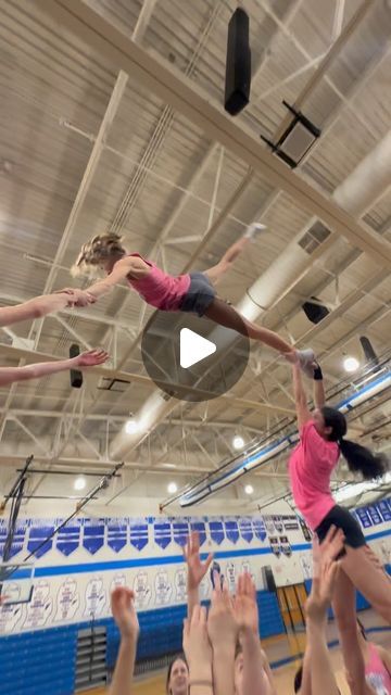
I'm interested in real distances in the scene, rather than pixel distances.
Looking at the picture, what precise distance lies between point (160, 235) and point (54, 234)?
1154mm

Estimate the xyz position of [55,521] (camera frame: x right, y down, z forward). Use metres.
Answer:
(-2.98, 3.73, 7.56)

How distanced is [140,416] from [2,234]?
329 cm

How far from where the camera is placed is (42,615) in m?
6.63

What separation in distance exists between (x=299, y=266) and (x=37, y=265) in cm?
299

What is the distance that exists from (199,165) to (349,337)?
3.90 metres

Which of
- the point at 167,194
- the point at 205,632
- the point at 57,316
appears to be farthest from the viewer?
the point at 57,316

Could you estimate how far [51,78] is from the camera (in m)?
2.82

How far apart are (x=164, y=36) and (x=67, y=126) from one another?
1.01 meters

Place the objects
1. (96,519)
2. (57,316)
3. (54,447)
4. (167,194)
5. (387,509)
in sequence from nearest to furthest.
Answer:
(167,194), (57,316), (54,447), (96,519), (387,509)

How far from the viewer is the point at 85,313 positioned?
15.3 ft

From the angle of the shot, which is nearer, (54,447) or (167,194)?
(167,194)

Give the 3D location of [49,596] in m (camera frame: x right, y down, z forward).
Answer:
(-2.81, 4.80, 6.81)

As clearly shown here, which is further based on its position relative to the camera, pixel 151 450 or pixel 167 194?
pixel 151 450

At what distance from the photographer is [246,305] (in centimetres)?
395

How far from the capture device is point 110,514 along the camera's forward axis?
8.31 m

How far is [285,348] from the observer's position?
2064mm

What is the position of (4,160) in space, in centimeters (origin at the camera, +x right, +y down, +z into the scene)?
(-175, -172, 325)

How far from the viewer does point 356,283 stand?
202 inches

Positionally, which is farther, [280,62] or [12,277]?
[12,277]

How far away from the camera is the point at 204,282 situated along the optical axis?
190 centimetres

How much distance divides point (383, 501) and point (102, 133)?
12452 millimetres

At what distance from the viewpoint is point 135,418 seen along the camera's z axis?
5895mm
